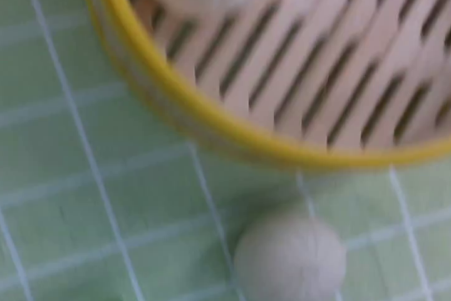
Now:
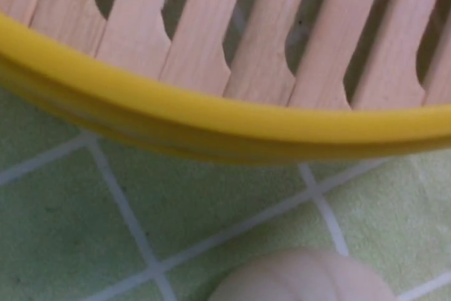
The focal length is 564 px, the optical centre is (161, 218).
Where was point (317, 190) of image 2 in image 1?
[304, 186]
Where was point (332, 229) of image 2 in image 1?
[309, 207]
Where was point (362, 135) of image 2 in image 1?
[334, 155]
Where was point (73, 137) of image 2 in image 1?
[181, 141]
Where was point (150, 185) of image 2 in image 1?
[217, 171]
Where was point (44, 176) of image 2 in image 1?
[163, 159]
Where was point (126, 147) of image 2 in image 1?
[208, 150]
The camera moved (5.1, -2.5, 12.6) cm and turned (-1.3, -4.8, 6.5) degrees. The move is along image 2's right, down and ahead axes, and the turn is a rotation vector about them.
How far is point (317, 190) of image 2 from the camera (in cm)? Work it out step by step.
Same point in image 1: (304, 186)
Lens distortion: small
Without the rotation = (304, 186) rotated by (1.3, 4.8, -6.5) degrees = (350, 153)
Disparity in y = 153 − 190 = -37 px
Pixels from centre = 153 − 218 = -65 px
Depth = (focal length × move down − pixels from centre × move ahead) ÷ disparity = (564 × (-2.5) − (-65) × 12.6) ÷ (-37) = (-1410 − (-819)) ÷ (-37) = -591 ÷ (-37) = 16.0 cm
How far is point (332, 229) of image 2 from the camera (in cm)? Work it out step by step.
Same point in image 1: (309, 207)
Lens distortion: small
Without the rotation = (309, 207) rotated by (1.3, 4.8, -6.5) degrees = (358, 174)
Disparity in y = 174 − 229 = -55 px
Pixels from centre = 174 − 218 = -44 px
Depth = (focal length × move down − pixels from centre × move ahead) ÷ disparity = (564 × (-2.5) − (-44) × 12.6) ÷ (-55) = (-1410 − (-554.4)) ÷ (-55) = -855.6 ÷ (-55) = 15.6 cm
